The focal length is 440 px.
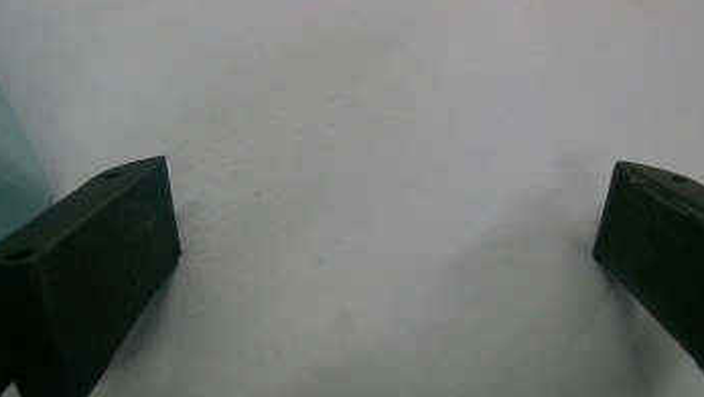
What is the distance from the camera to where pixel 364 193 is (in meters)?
0.102

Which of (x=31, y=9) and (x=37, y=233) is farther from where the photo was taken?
(x=31, y=9)

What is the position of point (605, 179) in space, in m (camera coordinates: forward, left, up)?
(0.105, -0.062, 0.005)

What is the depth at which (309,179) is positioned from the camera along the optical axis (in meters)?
0.104

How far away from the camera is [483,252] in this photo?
97 mm

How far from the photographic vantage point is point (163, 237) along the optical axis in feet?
0.274

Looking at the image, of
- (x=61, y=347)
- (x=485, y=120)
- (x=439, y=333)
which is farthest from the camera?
(x=485, y=120)

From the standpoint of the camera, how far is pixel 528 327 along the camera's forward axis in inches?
3.59

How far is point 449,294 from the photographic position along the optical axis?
9.4cm

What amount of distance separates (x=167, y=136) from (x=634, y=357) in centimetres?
11.5

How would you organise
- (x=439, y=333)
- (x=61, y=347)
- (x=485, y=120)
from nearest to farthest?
1. (x=61, y=347)
2. (x=439, y=333)
3. (x=485, y=120)

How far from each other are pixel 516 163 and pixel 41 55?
0.413ft

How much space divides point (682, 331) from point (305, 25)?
10.9 cm

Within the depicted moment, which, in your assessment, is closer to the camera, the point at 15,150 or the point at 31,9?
the point at 15,150

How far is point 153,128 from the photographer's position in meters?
0.108

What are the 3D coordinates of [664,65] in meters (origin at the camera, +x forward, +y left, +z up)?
(0.119, -0.087, 0.037)

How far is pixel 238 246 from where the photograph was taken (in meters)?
0.097

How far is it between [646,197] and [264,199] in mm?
75

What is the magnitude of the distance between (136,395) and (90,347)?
0.026 m

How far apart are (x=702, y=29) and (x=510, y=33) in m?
0.058

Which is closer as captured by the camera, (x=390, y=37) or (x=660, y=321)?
(x=660, y=321)

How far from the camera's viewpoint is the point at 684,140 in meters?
0.110

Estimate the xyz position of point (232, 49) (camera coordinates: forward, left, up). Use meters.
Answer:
(0.118, 0.032, 0.040)
